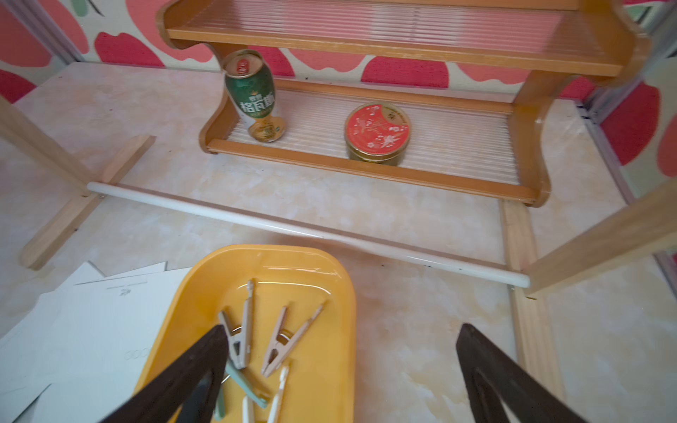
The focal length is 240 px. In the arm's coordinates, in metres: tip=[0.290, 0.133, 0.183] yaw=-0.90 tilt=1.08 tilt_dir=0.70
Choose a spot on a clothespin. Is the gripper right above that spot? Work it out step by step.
Clothespin: pixel (273, 360)
Where the gripper would land: (348, 366)
Error right in the image ≈ -0.073 m
Error up in the image ≈ 0.003 m
Image right, in the arm's axes = (cos(yaw), sin(yaw)) = (cos(-0.90), sin(-0.90)) = (0.622, -0.783)
Image up, in the arm's axes = (-sin(yaw), cos(yaw)) = (0.783, 0.622)
Move = error right × image right + error up × image up = -0.073 × (0.622, -0.783) + 0.003 × (0.783, 0.622) = (-0.043, 0.059) m
Goal = tip + move = (0.290, 0.133) + (-0.043, 0.059) = (0.247, 0.192) m
Length of the move = √((-0.043)² + 0.059²) = 0.073 m
Lined up (within 0.02 m)? 0.073 ≥ 0.02, so no
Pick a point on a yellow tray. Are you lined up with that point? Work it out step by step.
Yellow tray: pixel (299, 278)
Where the gripper would land: (348, 366)
Error right in the image ≈ -0.055 m
Error up in the image ≈ 0.080 m
Image right, in the arm's axes = (cos(yaw), sin(yaw)) = (cos(-0.90), sin(-0.90)) = (0.622, -0.783)
Image up, in the arm's axes = (-sin(yaw), cos(yaw)) = (0.783, 0.622)
Move = error right × image right + error up × image up = -0.055 × (0.622, -0.783) + 0.080 × (0.783, 0.622) = (0.028, 0.093) m
Goal = tip + move = (0.290, 0.133) + (0.028, 0.093) = (0.318, 0.226) m
Length of the move = √(0.028² + 0.093²) = 0.097 m
Lined up (within 0.02 m)? 0.097 ≥ 0.02, so no
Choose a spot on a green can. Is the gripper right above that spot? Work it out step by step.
Green can: pixel (250, 84)
Where the gripper would land: (348, 366)
Error right in the image ≈ -0.124 m
Error up in the image ≈ 0.283 m
Image right, in the arm's axes = (cos(yaw), sin(yaw)) = (cos(-0.90), sin(-0.90)) = (0.622, -0.783)
Image up, in the arm's axes = (-sin(yaw), cos(yaw)) = (0.783, 0.622)
Move = error right × image right + error up × image up = -0.124 × (0.622, -0.783) + 0.283 × (0.783, 0.622) = (0.144, 0.273) m
Goal = tip + move = (0.290, 0.133) + (0.144, 0.273) = (0.434, 0.406) m
Length of the move = √(0.144² + 0.273²) = 0.309 m
Lined up (within 0.02 m)? 0.309 ≥ 0.02, so no
